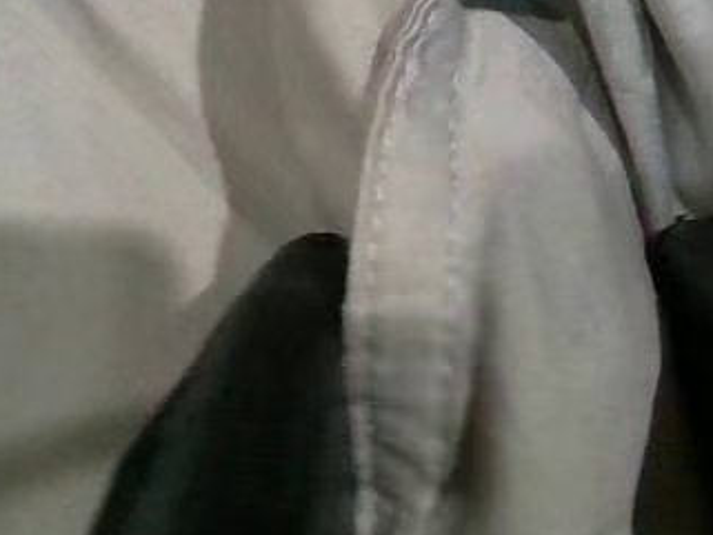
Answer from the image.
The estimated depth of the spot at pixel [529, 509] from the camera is 7 centimeters.
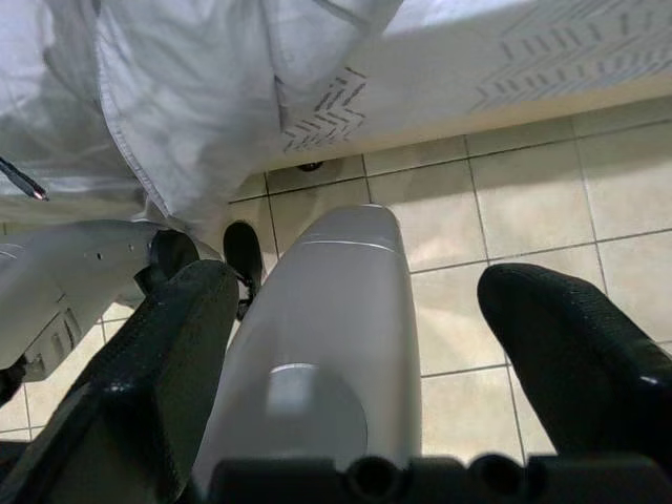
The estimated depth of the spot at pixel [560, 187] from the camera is 72 centimeters.
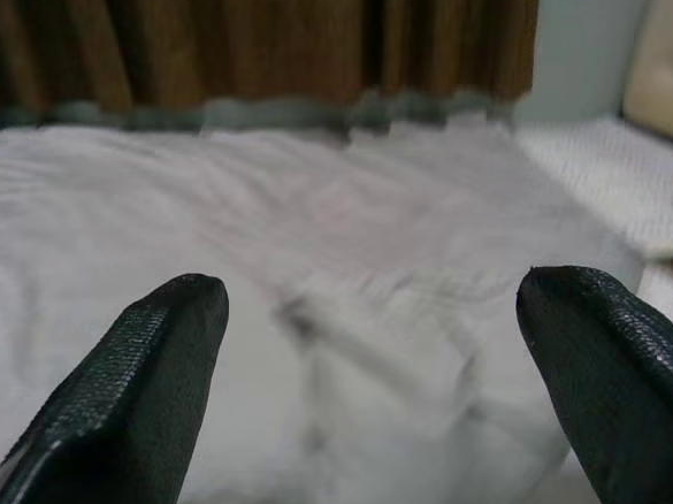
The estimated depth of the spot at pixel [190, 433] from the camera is 8 centimeters.
